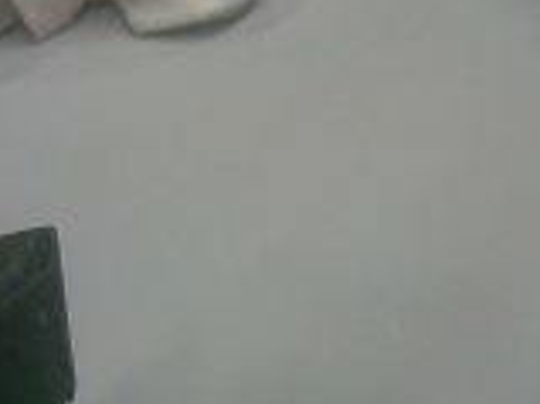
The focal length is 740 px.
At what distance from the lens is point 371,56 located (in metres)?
0.271

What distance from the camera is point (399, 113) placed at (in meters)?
0.245

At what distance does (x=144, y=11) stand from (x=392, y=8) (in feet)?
0.316

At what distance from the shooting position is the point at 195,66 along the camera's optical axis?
0.881 ft

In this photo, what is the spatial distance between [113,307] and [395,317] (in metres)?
0.071

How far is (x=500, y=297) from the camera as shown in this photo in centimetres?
18.8

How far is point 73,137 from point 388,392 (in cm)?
13.0

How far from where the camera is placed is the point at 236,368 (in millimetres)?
177

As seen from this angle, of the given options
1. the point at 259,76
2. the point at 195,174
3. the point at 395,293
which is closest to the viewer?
the point at 395,293

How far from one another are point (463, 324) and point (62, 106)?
14.9 centimetres

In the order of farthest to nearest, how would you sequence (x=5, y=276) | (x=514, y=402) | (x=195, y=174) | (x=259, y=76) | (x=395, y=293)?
(x=259, y=76)
(x=195, y=174)
(x=395, y=293)
(x=514, y=402)
(x=5, y=276)

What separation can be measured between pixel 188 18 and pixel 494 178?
0.128m

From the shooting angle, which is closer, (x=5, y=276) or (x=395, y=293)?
(x=5, y=276)

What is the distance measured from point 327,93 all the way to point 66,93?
87 mm

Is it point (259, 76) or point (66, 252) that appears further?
point (259, 76)

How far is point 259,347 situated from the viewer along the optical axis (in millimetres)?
181

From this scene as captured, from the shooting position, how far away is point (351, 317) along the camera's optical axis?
185 millimetres

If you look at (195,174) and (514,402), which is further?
(195,174)

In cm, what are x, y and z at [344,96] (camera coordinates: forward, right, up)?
(25.4, 2.6, 3.6)

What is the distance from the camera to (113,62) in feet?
0.887

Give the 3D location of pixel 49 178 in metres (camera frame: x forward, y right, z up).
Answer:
(0.227, -0.064, 0.007)

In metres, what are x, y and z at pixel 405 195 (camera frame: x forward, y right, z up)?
(0.217, 0.041, 0.002)

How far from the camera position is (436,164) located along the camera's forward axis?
8.90 inches
